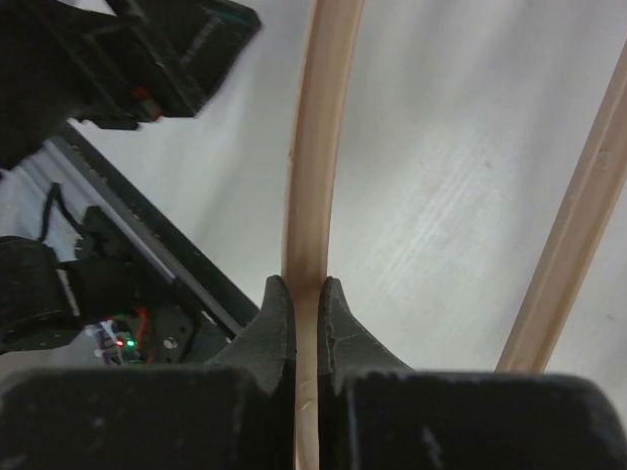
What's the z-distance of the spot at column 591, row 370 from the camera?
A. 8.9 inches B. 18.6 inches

A

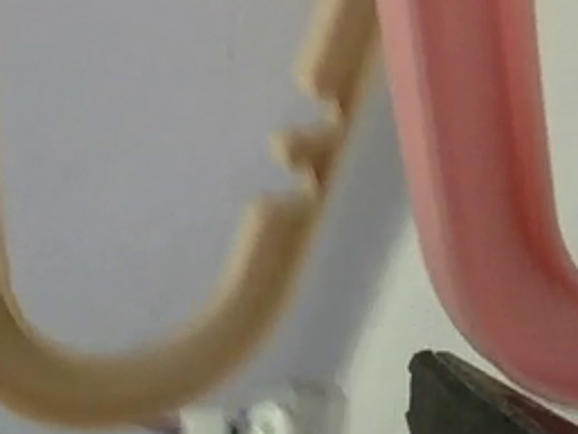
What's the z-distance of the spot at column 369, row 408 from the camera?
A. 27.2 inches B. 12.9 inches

A

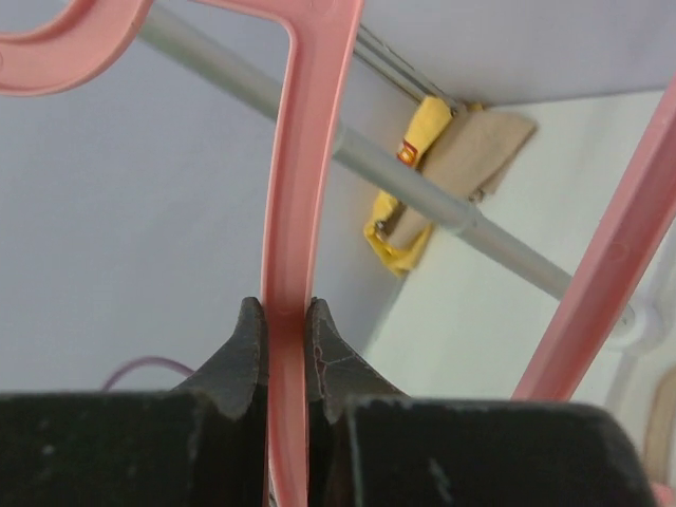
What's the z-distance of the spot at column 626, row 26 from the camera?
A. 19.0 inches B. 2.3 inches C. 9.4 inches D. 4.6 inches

A

